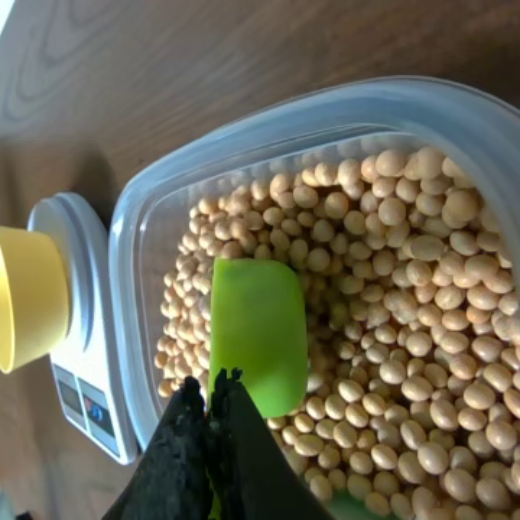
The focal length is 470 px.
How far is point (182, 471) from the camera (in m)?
0.064
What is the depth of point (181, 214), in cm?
18.4
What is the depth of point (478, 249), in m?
0.100
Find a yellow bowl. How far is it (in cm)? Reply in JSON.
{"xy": [22, 273], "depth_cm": 33.4}
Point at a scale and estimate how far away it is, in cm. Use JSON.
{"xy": [64, 218], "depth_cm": 36.7}
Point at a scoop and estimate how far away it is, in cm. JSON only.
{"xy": [256, 295], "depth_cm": 11.7}
